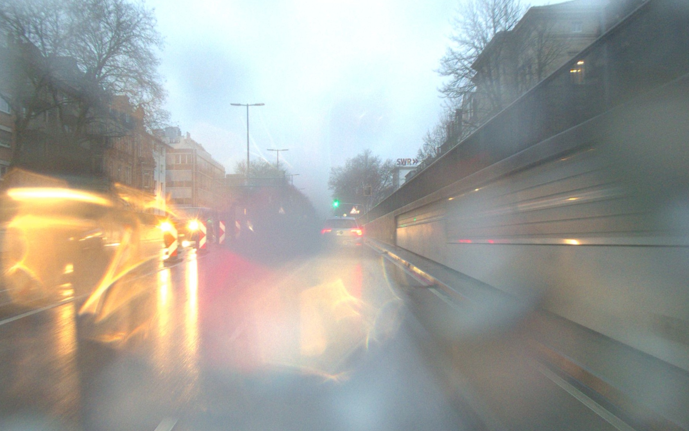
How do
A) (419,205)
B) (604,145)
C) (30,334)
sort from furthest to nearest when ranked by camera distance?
(419,205) → (30,334) → (604,145)

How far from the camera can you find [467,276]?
14.3 metres

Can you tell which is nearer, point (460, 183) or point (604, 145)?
point (604, 145)

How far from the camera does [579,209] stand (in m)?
7.82

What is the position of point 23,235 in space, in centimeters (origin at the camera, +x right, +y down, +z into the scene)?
(-507, 31, 996)

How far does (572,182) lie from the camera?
7988 millimetres

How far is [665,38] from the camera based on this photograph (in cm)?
619

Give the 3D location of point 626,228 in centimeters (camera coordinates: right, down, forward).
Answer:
(292, 13, 659)

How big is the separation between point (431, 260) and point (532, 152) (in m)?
10.3

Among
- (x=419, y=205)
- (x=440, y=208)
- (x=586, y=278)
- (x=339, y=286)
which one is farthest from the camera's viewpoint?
(x=339, y=286)

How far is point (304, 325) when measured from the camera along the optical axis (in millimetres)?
8771

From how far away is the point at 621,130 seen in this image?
6255mm

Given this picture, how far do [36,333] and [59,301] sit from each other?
187cm

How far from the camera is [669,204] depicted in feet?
18.8

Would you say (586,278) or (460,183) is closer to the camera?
(586,278)

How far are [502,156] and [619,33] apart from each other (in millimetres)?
5066

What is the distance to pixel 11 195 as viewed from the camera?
9.92 m

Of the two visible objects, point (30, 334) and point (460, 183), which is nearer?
point (30, 334)

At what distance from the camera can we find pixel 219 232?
95.0ft

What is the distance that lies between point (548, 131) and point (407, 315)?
3430mm

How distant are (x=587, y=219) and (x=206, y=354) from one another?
62.0 ft

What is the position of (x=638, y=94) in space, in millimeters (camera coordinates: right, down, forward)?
(3124, -1228, 6747)

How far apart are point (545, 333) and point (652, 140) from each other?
2699 millimetres
